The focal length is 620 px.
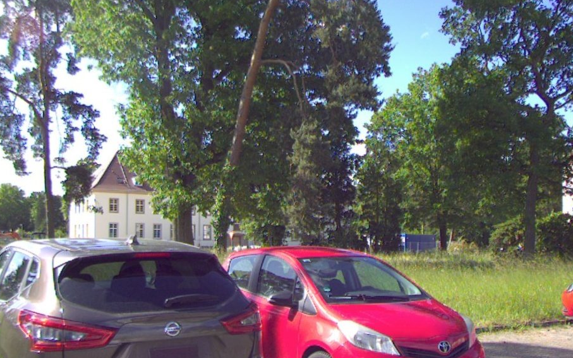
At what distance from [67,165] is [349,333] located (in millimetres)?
41446

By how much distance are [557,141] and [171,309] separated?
32627mm

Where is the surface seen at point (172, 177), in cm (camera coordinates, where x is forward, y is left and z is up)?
(3298, 610, 8)

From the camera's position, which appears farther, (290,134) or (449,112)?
(449,112)

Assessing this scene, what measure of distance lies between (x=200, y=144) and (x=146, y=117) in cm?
294

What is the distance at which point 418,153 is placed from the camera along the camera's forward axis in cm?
5595

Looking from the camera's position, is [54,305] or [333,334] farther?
[333,334]

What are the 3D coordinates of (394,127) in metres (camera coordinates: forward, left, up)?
(60.16, -10.22, 4.68)

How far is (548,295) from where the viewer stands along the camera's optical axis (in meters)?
13.1

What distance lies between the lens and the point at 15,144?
45.4 m

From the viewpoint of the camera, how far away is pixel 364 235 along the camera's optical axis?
189 feet

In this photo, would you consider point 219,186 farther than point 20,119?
No

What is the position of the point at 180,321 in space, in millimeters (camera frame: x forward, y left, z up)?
(3782, 660, -846)

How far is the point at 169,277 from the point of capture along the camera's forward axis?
4653 mm

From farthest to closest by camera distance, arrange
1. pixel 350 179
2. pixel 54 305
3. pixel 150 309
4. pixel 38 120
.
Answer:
pixel 350 179 > pixel 38 120 > pixel 150 309 > pixel 54 305

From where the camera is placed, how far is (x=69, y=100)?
44360 mm

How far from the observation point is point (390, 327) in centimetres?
537

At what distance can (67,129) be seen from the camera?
46.3m

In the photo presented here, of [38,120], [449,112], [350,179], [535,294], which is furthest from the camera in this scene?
[350,179]

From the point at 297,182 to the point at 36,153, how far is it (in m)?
27.4

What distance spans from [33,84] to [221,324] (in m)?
47.4

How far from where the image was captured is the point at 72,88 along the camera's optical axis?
45.2 m

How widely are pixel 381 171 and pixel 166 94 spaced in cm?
3243
